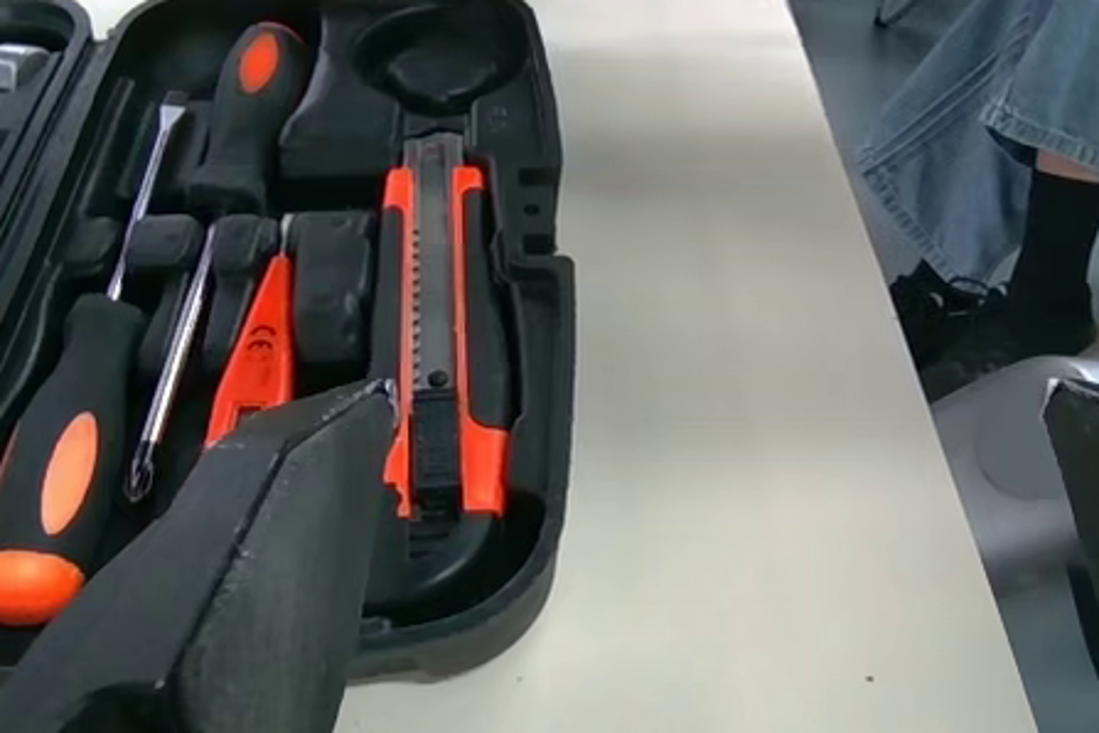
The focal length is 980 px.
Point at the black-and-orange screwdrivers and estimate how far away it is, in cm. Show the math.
Pixel: (70, 483)
Edges: (19, 424), (121, 453)
Size in pixels = sqrt((121 - 19)^2 + (453 - 424)^2) = 106 px
Real size ≈ 2.4 cm
Distance = focal length * real size / size in pixels = 980 * 2.4 / 106 = 22.2 cm
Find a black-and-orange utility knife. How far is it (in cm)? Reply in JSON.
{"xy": [438, 348], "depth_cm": 24.4}
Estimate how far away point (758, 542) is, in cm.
23.6
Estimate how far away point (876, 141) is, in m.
1.05
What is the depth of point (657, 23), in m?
0.37
